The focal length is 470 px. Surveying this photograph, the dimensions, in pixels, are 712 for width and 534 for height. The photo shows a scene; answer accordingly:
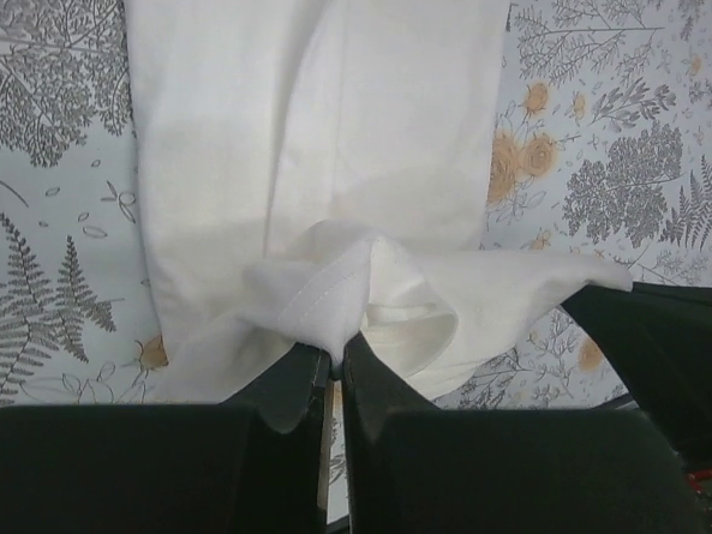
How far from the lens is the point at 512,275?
201 mm

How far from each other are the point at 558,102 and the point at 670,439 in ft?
0.750

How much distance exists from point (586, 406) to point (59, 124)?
47.2 cm

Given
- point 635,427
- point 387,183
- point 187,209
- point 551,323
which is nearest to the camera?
point 635,427

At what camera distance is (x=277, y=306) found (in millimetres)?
134

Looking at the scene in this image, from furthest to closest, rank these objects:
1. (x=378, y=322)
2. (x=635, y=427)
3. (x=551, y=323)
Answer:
(x=551, y=323) > (x=378, y=322) > (x=635, y=427)

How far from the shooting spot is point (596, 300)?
214 mm

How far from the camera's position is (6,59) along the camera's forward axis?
6.97 inches

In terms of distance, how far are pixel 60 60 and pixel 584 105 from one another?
0.330 meters

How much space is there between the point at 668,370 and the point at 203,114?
235 mm

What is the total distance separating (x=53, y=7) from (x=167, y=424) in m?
0.215

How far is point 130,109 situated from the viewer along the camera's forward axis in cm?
20.3

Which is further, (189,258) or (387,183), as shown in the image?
(387,183)

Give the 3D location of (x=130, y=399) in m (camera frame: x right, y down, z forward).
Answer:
(-0.115, 0.067, 0.234)

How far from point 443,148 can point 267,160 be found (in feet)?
0.374

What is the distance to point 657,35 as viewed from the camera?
367 millimetres

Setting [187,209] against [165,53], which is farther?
[187,209]

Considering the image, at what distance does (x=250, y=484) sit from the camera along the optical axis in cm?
3.5

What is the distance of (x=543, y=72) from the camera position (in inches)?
12.53

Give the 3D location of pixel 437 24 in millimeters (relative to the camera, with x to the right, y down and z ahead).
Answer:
(46, -138, 269)

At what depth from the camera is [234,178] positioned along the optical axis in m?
0.233

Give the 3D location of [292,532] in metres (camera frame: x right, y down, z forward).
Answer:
(-0.008, 0.034, 0.060)
